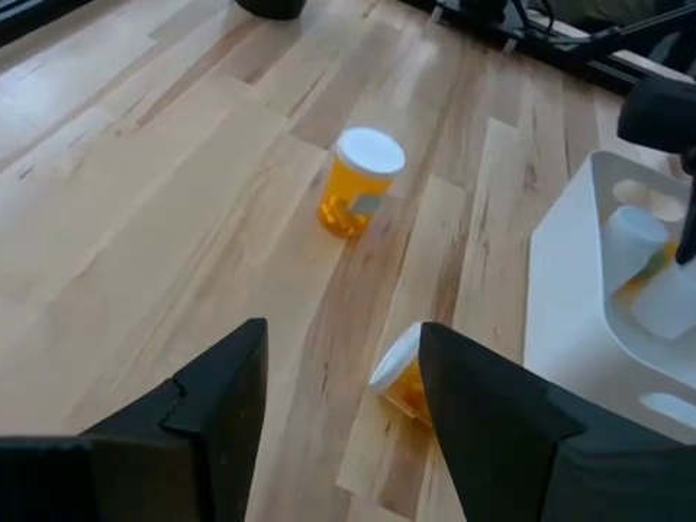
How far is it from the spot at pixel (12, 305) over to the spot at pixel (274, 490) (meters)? 0.169 m or so.
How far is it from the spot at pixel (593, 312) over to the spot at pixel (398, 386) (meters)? 0.109 m or so.
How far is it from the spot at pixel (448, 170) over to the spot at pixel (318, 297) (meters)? 0.205 m or so.
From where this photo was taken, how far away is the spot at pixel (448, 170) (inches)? The spot at pixel (448, 170) sits about 17.2 in away.
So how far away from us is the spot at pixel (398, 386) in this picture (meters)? Depth: 0.252 m.
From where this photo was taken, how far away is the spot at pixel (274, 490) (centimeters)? Looks like 22.2 cm.
